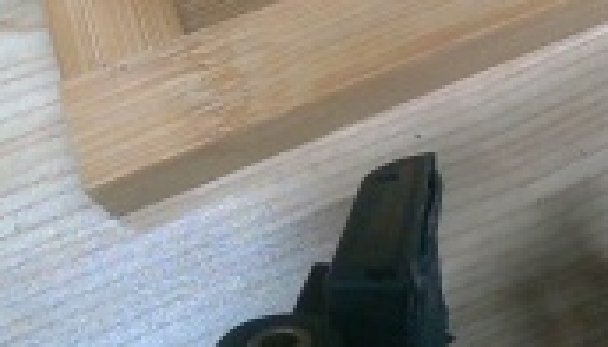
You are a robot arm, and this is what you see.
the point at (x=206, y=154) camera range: 12 cm
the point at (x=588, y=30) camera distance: 12 cm
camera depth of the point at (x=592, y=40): 12 cm
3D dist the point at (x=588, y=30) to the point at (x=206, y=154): 6 cm
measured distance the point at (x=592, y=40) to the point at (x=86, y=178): 8 cm
